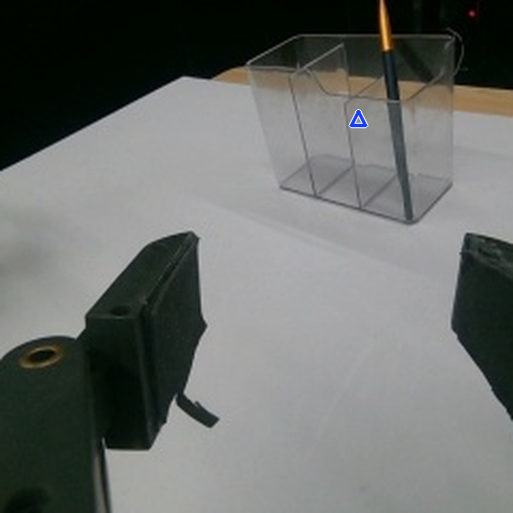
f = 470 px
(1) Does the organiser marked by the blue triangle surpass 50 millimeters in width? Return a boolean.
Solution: True
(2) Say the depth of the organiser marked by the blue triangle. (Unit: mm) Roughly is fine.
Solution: 280 millimeters
